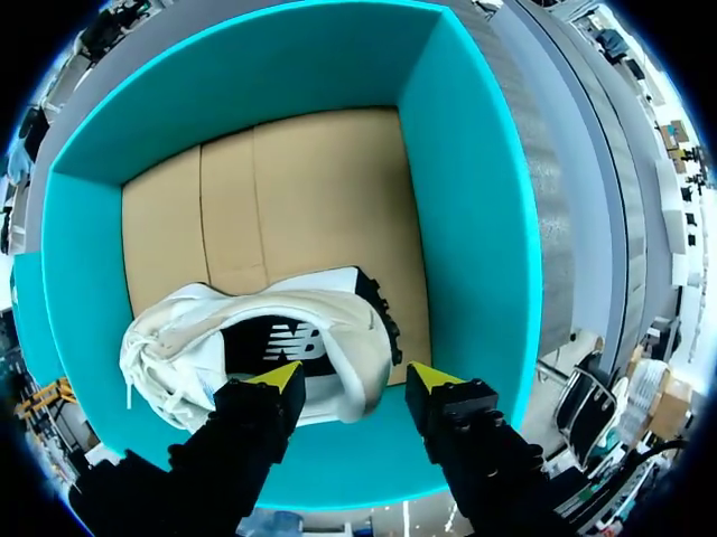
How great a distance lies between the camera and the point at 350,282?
0.599 feet

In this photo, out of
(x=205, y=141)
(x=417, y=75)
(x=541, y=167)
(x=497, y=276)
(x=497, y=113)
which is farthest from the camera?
(x=541, y=167)

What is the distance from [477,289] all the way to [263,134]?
22.8cm

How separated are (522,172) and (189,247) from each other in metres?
0.27

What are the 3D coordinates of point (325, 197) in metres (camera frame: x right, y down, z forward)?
(-0.028, -0.068, 0.202)

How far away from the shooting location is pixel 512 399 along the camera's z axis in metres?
0.09

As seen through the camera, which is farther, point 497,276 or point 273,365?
point 273,365

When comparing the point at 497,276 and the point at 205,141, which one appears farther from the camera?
the point at 205,141

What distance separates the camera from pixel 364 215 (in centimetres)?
20.5

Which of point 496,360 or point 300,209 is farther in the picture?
point 300,209

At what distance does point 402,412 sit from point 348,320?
0.409ft

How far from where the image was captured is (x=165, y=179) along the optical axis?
18.6 centimetres

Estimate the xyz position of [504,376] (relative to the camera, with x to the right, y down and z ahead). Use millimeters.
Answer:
(81, 56, 102)

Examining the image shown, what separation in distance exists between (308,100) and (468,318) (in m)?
0.22

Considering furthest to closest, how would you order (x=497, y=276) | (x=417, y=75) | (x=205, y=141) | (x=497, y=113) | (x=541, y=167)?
(x=541, y=167) → (x=205, y=141) → (x=417, y=75) → (x=497, y=276) → (x=497, y=113)

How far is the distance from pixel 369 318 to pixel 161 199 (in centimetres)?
25.6

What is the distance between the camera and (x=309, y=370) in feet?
0.55

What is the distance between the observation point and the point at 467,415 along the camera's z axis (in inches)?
2.59

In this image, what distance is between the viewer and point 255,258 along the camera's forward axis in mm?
202

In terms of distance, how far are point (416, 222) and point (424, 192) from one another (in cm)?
3.1

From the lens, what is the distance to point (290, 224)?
0.20 metres

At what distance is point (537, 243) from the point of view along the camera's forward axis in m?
0.08

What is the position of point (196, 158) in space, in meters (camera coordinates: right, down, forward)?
(-0.170, -0.123, 0.187)
